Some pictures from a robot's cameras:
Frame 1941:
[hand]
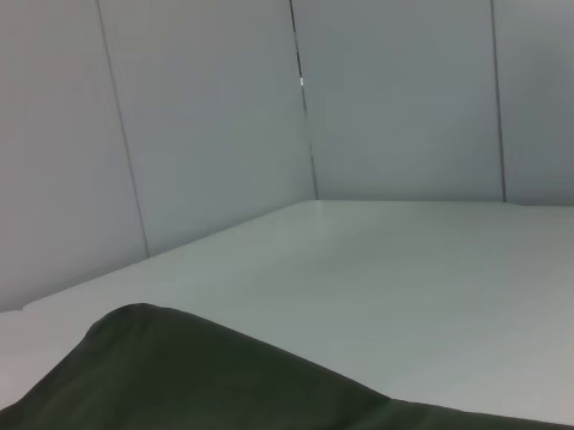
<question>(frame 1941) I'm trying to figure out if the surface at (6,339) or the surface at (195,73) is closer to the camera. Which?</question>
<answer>the surface at (6,339)</answer>
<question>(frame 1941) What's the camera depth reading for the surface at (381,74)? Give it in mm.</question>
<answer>about 1200 mm</answer>
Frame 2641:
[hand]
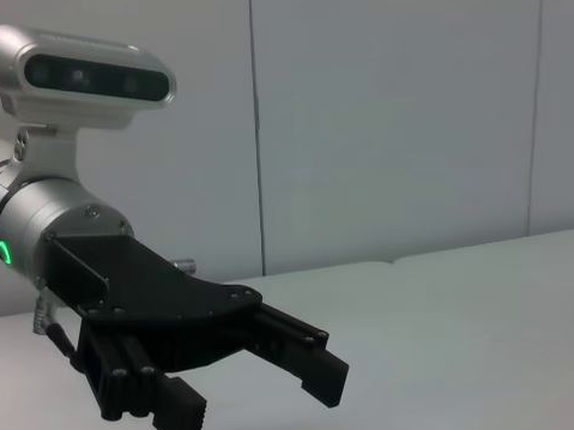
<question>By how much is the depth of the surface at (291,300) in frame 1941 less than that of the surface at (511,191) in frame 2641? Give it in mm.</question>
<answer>211 mm</answer>
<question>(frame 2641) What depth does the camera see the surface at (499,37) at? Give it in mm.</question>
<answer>about 942 mm</answer>
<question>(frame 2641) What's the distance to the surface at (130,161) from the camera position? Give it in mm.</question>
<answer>about 840 mm</answer>
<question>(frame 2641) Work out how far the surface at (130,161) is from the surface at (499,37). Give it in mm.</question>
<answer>about 494 mm</answer>
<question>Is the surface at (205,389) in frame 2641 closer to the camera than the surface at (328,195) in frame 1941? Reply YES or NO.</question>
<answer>YES</answer>
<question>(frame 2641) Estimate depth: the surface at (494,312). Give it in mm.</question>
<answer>about 742 mm</answer>
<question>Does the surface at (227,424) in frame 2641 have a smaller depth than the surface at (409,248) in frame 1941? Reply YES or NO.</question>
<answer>YES</answer>
